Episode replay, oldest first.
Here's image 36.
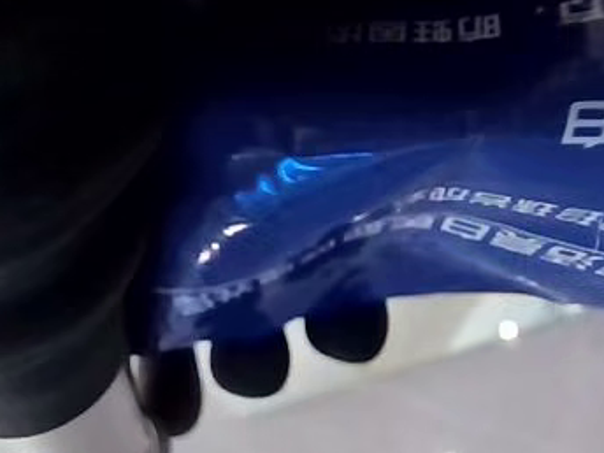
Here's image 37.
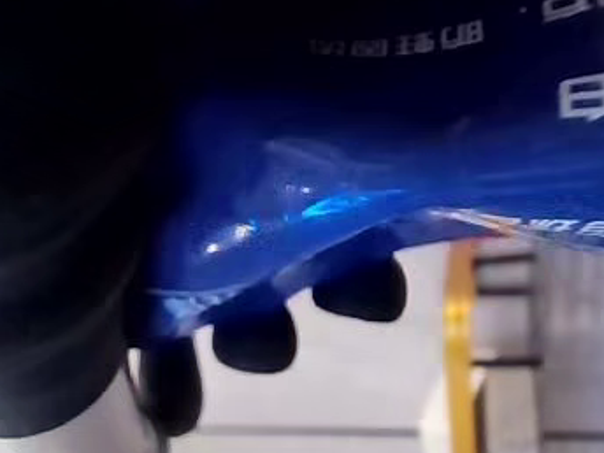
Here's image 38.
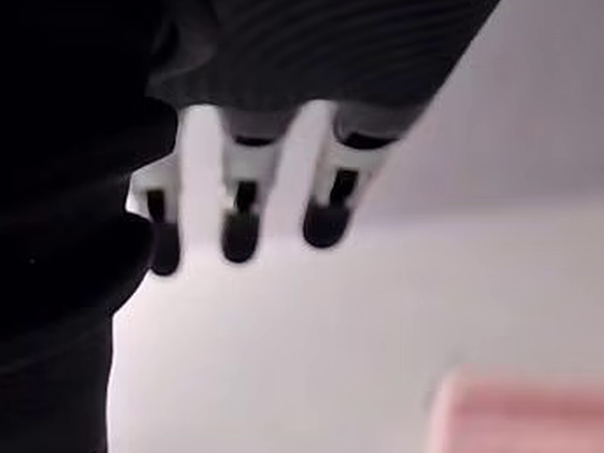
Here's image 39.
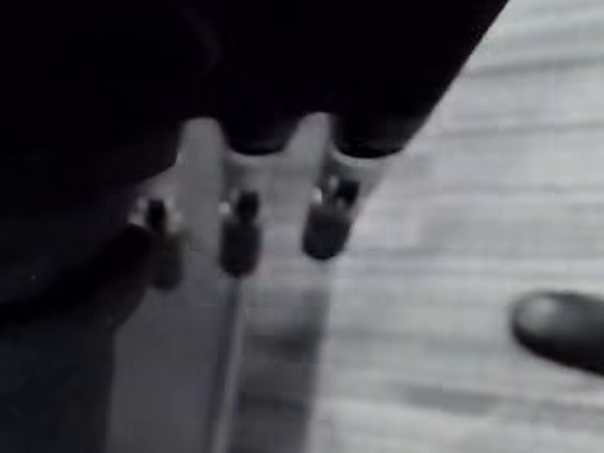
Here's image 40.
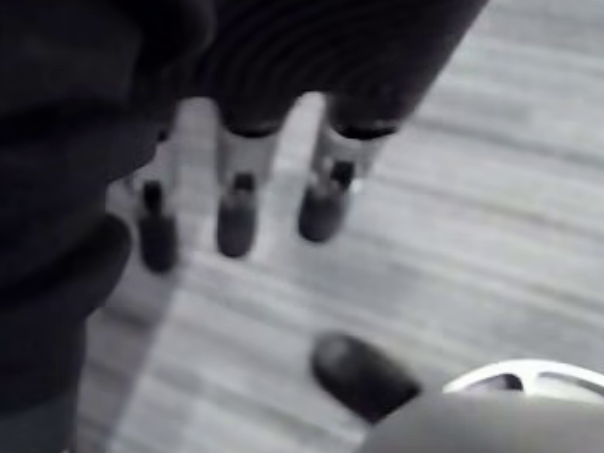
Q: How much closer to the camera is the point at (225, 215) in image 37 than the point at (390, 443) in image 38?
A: 57.3 cm
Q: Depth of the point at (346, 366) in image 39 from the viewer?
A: ~59.1 cm
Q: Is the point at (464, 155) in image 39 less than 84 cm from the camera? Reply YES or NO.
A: YES
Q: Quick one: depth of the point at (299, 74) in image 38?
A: ~7.4 cm
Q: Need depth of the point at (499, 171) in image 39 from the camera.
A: ~60.9 cm
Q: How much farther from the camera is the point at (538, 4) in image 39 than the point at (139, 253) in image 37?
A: 56.7 cm
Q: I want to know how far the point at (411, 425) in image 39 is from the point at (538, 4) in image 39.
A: ~46.5 cm
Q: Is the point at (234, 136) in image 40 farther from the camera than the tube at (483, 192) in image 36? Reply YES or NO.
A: YES
